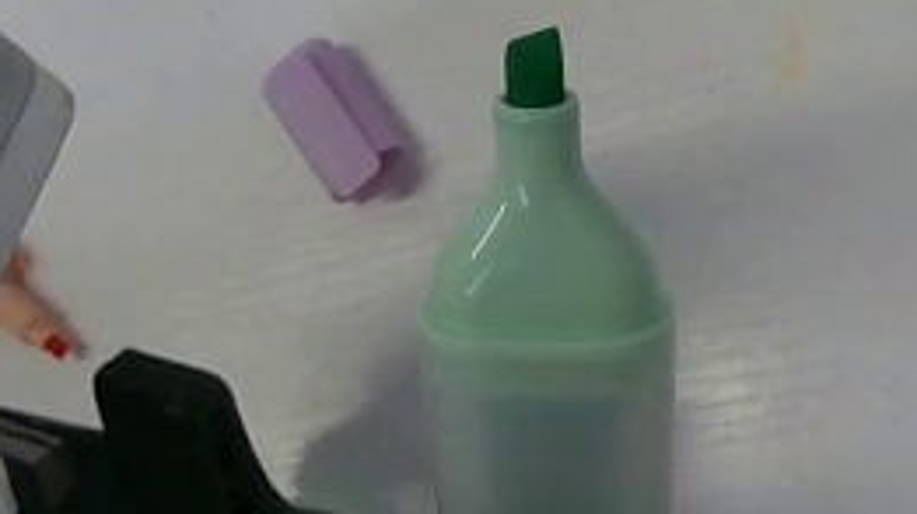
Operator: need distance the green highlighter at 551,330 to the purple cap at 323,96
A) 3.0 centimeters B) 12.3 centimeters C) 24.8 centimeters D) 6.1 centimeters
Robot: C)
Operator: How wide do my fingers need to spread to hold the purple cap?
A) 2.5 centimeters B) 4.3 centimeters
Robot: A)
Operator: What depth would a depth sensor at the camera report for the green highlighter?
A) 3.7 centimeters B) 6.6 centimeters C) 11.9 centimeters
Robot: C)
Operator: How far does the camera sit from the purple cap?
A) 17.5 centimeters B) 34.7 centimeters
Robot: B)
